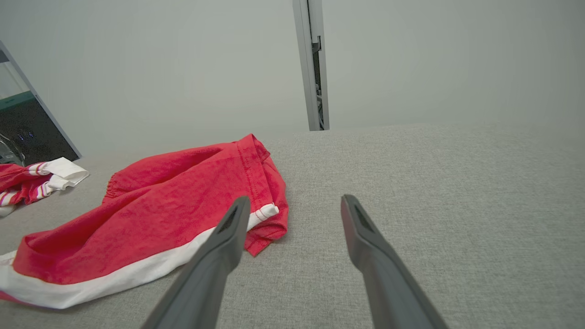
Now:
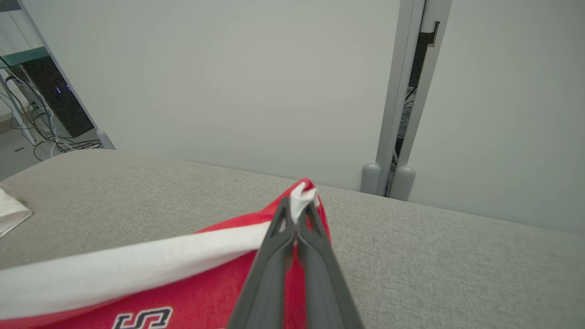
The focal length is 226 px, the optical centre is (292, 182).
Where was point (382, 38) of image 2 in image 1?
[291, 50]
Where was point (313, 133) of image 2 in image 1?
[263, 119]
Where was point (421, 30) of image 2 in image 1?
[312, 42]
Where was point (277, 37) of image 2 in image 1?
[227, 58]
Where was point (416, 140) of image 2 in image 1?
[329, 110]
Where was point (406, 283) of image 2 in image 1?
[308, 142]
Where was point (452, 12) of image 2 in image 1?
[325, 30]
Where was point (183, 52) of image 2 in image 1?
[158, 78]
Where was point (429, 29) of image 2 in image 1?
[316, 41]
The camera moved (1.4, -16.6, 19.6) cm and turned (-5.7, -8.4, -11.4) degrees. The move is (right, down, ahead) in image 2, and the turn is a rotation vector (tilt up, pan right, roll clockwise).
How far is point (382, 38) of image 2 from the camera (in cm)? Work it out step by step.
In image 1: (291, 50)
Lens distortion: small
Corrected for the turn = (291, 50) rotated by (5.7, 8.4, 11.4) degrees = (356, 21)
Parallax in x = 356 − 382 = -26 px
Pixels from centre = 356 − 292 = 64 px
Depth = (focal length × move right − pixels from centre × move ahead) ÷ parallax = (226 × 1.4 − 64 × 19.6) ÷ (-26) = (316.4 − 1254.4) ÷ (-26) = -938 ÷ (-26) = 36.1 cm
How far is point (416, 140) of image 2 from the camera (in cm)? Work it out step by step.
In image 1: (329, 110)
Lens distortion: small
Corrected for the turn = (329, 110) rotated by (5.7, 8.4, 11.4) degrees = (383, 94)
Parallax in y = 94 − 140 = -46 px
Pixels from centre = 94 − 182 = -88 px
Depth = (focal length × move down − pixels from centre × move ahead) ÷ parallax = (226 × (-16.6) − (-88) × 19.6) ÷ (-46) = (-3751.6 − (-1724.8)) ÷ (-46) = -2026.8 ÷ (-46) = 44.1 cm
